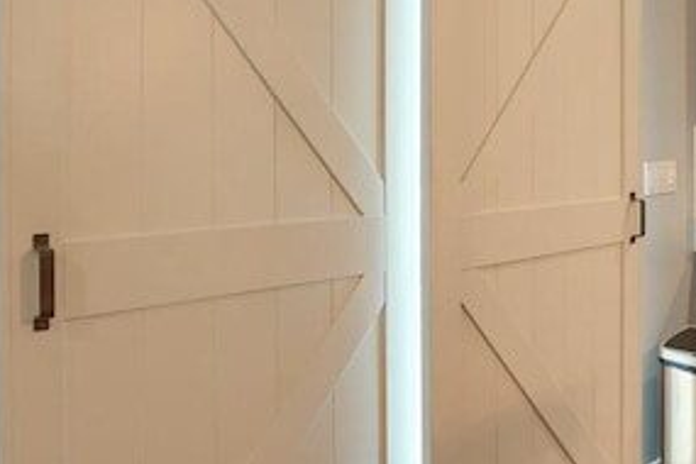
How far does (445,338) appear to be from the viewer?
2.04 metres

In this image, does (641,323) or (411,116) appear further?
(641,323)

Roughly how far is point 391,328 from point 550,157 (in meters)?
0.72

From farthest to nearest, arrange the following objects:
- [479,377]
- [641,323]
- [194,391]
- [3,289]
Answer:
[641,323] → [479,377] → [194,391] → [3,289]

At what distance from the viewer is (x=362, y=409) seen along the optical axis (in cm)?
201

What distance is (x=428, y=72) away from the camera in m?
1.93

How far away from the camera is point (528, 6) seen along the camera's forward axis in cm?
216

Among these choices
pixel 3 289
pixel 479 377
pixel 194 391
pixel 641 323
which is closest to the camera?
pixel 3 289

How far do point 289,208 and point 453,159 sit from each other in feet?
1.51

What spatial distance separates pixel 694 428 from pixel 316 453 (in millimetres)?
1517

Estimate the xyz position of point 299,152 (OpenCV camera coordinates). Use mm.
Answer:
(-105, -190, 1836)

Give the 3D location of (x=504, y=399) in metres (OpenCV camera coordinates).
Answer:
(0.46, 0.48, 2.22)

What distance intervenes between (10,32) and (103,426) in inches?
30.0

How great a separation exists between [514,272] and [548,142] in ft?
1.34

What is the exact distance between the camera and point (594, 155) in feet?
7.89

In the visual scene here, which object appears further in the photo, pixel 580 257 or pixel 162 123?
pixel 580 257

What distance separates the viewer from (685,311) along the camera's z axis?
2.99m

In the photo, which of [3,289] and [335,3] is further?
[335,3]

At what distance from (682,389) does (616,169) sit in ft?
2.86

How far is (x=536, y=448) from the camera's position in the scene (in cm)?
233

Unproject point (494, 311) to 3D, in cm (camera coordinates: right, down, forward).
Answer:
(42, 22, 217)

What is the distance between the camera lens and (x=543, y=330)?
2.31m

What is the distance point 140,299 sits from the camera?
65.0 inches
